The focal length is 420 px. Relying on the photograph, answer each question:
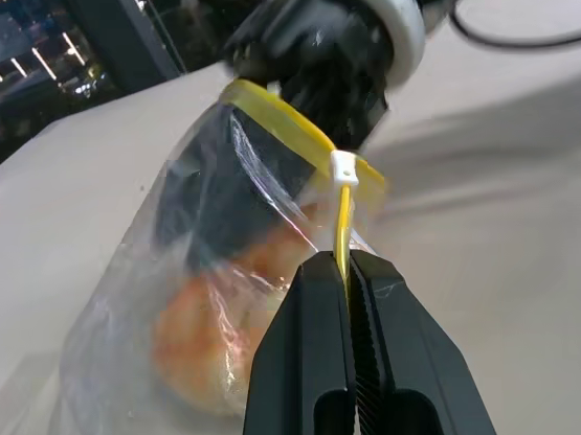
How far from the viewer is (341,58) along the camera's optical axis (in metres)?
0.13

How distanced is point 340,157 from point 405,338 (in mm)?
60

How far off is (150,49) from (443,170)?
971 millimetres

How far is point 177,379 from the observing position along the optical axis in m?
0.17

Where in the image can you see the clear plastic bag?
[143, 322]

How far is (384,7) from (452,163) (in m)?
0.12

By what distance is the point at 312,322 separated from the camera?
0.227 ft

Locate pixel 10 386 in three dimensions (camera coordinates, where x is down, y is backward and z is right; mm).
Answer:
(91, -217, -150)

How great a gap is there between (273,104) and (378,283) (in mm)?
70

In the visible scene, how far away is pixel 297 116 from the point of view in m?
0.12

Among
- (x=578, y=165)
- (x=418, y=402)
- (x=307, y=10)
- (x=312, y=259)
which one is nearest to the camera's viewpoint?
(x=418, y=402)

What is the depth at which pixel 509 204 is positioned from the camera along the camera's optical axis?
0.625 feet

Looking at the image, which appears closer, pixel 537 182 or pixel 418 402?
pixel 418 402

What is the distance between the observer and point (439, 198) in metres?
0.21

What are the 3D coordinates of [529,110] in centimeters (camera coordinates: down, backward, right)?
(-6.4, -23.9, 14.1)

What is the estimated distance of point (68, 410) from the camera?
0.19 m

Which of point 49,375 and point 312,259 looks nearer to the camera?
point 312,259

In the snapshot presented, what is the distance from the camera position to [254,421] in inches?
2.28
